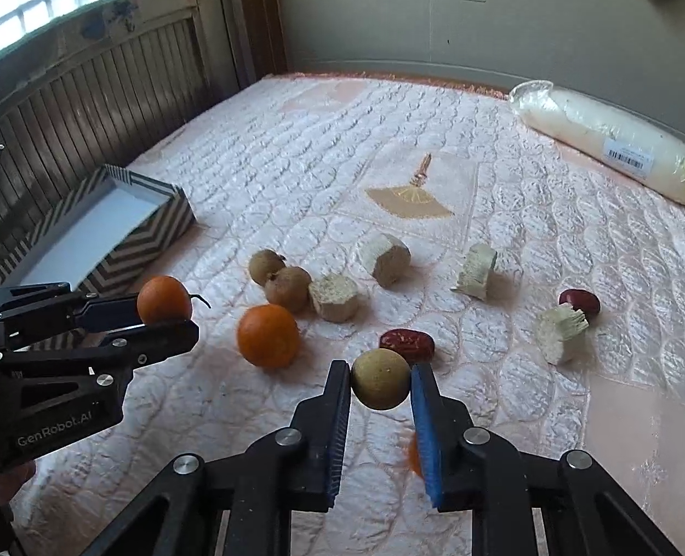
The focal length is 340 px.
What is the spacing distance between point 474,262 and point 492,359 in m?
0.056

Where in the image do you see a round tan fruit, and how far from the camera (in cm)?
[381, 378], 11.5 cm

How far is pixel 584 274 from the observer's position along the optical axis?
19.5 centimetres

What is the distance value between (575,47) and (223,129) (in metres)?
0.667

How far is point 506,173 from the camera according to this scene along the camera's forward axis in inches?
11.13

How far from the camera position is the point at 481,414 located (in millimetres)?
148

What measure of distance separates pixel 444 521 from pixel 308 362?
4.28 inches

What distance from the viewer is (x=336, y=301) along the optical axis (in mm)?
188

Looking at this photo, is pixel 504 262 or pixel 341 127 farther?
pixel 341 127

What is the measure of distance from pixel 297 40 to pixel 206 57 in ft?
0.801

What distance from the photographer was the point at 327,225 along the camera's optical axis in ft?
0.844

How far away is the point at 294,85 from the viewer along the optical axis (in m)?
0.534

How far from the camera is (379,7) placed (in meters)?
0.562

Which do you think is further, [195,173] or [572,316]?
[195,173]

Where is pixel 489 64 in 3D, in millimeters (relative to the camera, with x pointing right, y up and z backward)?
(295, 452, -553)

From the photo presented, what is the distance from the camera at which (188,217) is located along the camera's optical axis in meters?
0.271

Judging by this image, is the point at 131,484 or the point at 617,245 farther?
the point at 617,245

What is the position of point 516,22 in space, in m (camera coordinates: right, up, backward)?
(0.327, 0.514, -0.459)
